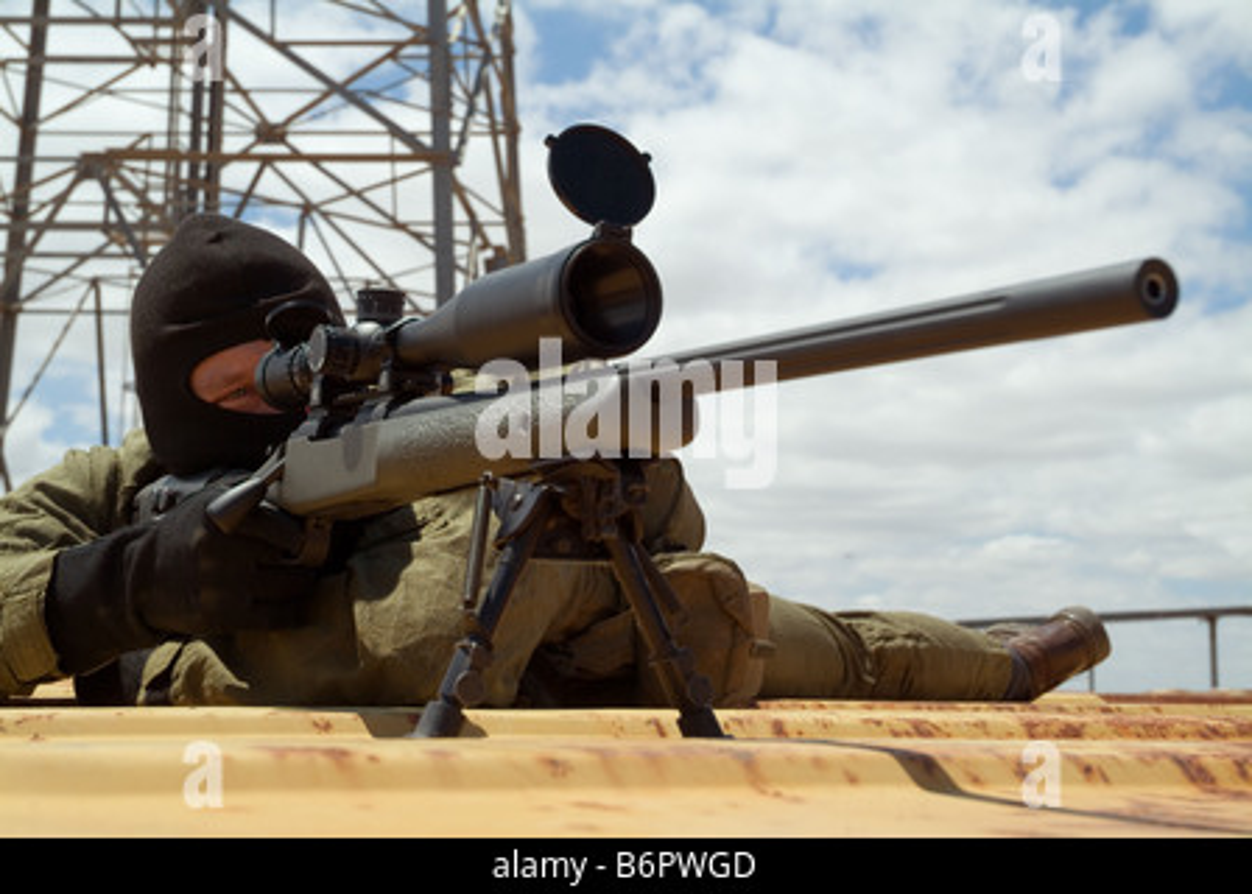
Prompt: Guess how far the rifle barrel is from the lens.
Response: 4.3ft

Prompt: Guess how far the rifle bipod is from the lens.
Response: 5.3ft

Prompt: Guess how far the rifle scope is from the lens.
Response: 5.2ft

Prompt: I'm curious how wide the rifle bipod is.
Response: 0.6ft

